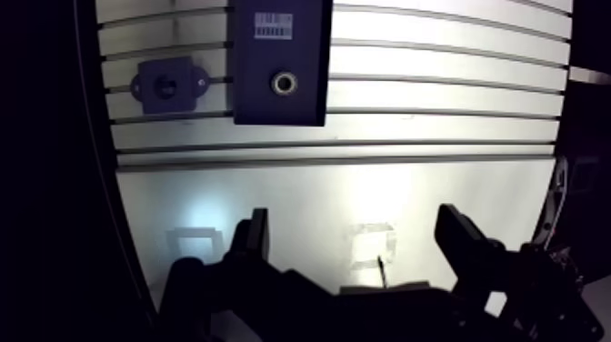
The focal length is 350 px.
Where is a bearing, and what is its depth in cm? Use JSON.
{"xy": [285, 85], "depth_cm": 47.2}
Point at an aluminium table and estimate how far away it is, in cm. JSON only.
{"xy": [428, 182], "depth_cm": 54.2}
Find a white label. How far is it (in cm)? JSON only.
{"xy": [273, 24], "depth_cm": 43.7}
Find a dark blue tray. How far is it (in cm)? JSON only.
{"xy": [258, 101], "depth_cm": 48.2}
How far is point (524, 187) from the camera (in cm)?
55.8
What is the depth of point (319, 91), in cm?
47.3
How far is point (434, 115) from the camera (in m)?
0.508
